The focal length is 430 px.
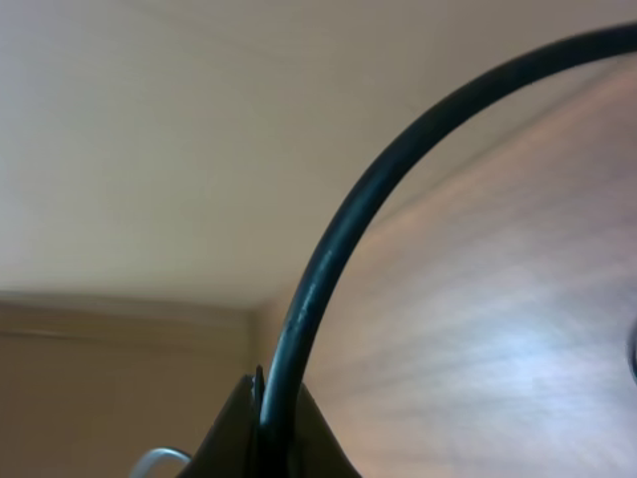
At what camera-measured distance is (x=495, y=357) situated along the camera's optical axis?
48.0cm

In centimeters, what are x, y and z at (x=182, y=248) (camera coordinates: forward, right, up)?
(75.8, -24.7, -1.8)

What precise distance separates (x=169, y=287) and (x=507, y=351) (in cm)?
72.2

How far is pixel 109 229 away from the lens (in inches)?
26.31

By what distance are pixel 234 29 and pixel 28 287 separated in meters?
0.857

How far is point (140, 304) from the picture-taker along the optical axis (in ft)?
3.405

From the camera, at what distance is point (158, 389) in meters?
0.988

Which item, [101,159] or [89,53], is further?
[101,159]

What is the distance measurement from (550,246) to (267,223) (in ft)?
1.271

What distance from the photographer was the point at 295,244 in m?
0.763

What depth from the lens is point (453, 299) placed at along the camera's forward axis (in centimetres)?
54.2

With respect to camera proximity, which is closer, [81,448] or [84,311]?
[81,448]

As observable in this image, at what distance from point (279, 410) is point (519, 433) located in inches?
17.91

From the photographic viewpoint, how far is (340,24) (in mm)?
351

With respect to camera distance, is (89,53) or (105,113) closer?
(89,53)

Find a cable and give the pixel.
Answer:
[385, 173]

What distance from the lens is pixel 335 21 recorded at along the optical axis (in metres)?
0.349

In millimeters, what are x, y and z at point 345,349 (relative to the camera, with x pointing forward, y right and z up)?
(726, 43, -185)
